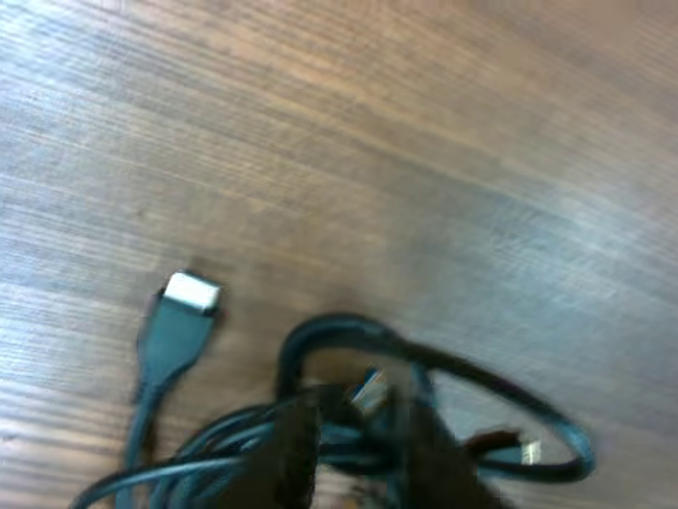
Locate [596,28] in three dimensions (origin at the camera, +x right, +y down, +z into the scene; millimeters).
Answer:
(92, -80, 157)

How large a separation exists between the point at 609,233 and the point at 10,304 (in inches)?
8.75

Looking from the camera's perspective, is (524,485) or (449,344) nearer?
(449,344)

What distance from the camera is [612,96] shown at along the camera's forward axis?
166 mm

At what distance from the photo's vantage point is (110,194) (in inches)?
5.86

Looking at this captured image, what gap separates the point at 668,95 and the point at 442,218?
10.1 cm

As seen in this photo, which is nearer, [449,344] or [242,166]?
[242,166]

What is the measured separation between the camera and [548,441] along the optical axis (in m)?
0.212

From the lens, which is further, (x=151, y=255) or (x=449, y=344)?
(x=449, y=344)

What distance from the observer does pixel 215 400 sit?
176 mm

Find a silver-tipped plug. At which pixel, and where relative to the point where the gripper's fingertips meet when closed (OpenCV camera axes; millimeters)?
(189, 297), offset (-55, -20, 62)

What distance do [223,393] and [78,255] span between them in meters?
0.070

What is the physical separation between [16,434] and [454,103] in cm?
19.4

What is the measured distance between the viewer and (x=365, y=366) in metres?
0.183

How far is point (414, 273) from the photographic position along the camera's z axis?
174 millimetres

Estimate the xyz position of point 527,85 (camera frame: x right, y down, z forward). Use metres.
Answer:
(0.068, -0.060, 0.160)

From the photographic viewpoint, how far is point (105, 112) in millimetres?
142

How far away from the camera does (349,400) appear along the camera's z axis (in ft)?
0.572
